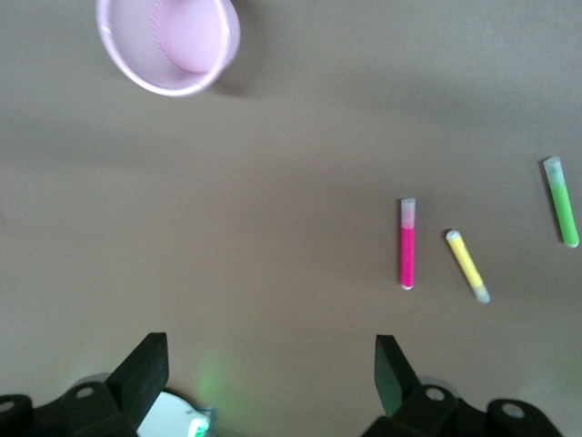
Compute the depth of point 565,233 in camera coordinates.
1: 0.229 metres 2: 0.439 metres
2
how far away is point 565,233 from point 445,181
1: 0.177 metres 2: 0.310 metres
1
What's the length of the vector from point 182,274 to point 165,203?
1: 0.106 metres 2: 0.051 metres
1
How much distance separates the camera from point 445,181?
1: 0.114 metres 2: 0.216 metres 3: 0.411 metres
3
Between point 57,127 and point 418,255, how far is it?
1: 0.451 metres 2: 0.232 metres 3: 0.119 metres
1
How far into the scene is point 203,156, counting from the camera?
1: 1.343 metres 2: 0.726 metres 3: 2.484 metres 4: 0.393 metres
4
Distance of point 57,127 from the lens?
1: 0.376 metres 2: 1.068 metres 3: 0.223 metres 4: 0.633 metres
1
